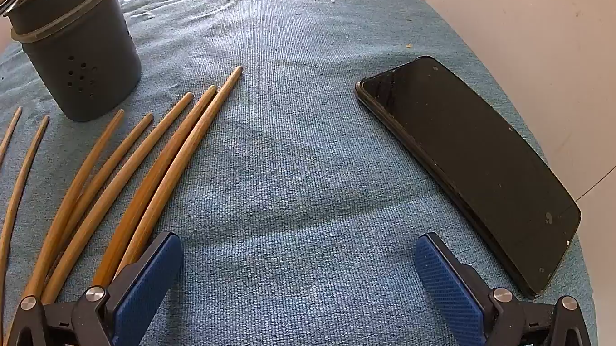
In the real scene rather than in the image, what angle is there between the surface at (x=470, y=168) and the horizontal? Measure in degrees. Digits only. 3
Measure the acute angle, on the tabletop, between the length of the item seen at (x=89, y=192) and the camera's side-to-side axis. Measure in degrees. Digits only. 71
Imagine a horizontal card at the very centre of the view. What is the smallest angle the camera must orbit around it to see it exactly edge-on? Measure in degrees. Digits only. 59
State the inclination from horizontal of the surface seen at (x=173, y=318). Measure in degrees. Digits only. 0
